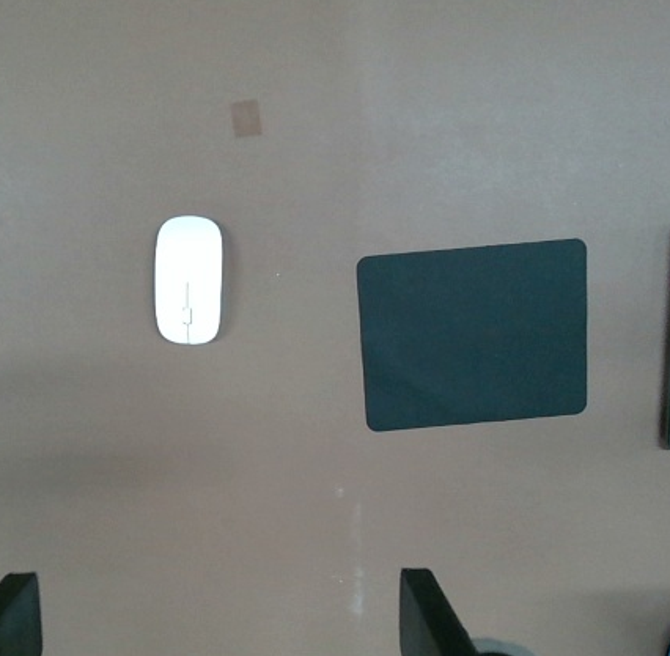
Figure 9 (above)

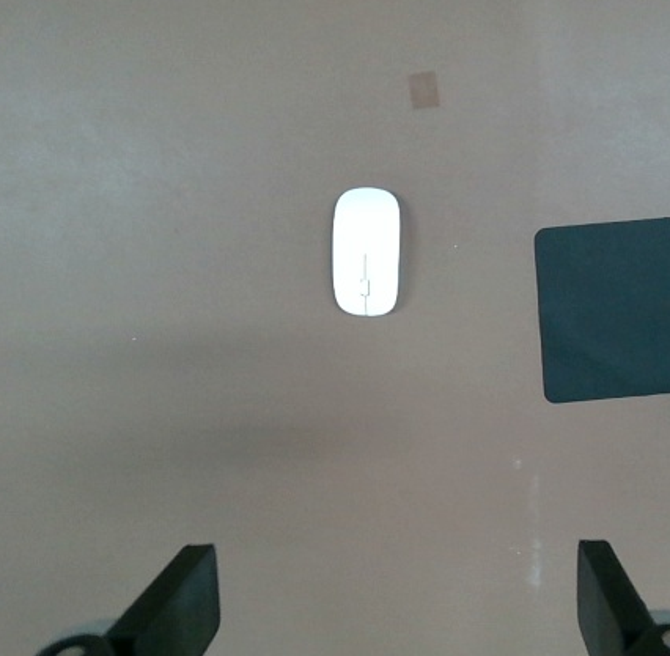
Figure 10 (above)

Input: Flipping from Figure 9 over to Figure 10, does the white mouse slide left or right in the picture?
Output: right
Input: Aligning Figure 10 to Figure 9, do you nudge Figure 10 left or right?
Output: left
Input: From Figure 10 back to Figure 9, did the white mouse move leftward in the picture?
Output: yes
